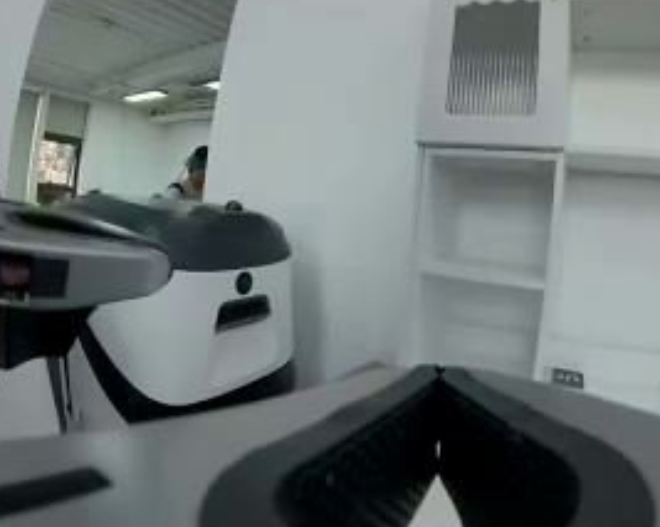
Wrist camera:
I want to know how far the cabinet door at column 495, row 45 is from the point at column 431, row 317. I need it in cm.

62

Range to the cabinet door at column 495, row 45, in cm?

59

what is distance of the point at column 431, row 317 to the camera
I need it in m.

0.85

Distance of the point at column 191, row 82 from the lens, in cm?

423

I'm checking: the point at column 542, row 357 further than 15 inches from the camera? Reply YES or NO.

YES

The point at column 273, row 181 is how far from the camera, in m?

1.36

